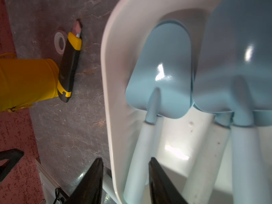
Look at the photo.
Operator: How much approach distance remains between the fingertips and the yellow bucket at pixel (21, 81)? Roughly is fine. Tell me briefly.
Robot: The yellow bucket at pixel (21, 81): 15 cm.
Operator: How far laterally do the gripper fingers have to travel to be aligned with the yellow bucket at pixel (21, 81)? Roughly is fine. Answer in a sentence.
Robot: It's 20 cm to the left.
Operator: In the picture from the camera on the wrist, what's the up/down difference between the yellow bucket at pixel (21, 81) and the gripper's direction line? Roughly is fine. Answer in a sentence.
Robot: It's 2 cm up.
